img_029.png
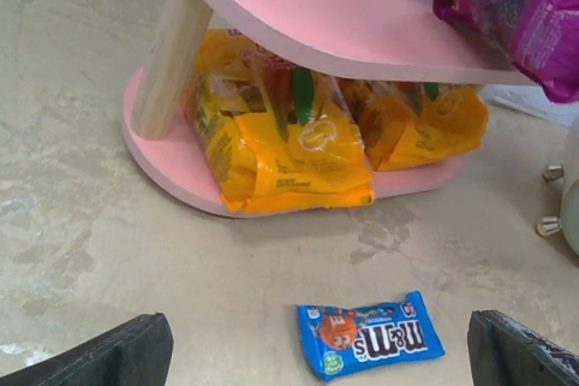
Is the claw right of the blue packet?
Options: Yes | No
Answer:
No
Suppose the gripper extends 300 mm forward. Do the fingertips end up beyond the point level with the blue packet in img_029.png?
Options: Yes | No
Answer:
Yes
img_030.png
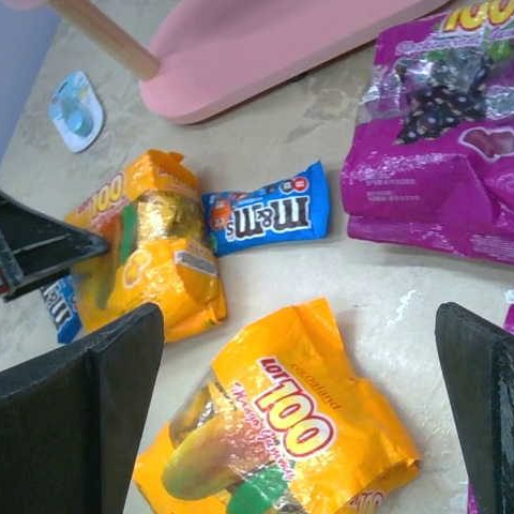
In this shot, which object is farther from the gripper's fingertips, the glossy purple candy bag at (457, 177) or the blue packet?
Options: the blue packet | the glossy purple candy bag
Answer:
the blue packet
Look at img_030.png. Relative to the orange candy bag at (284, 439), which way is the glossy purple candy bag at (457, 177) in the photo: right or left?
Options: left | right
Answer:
right
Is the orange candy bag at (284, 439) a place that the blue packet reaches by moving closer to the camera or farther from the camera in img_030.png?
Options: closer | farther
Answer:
closer
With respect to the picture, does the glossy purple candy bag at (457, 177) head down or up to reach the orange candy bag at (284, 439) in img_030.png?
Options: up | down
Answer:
down
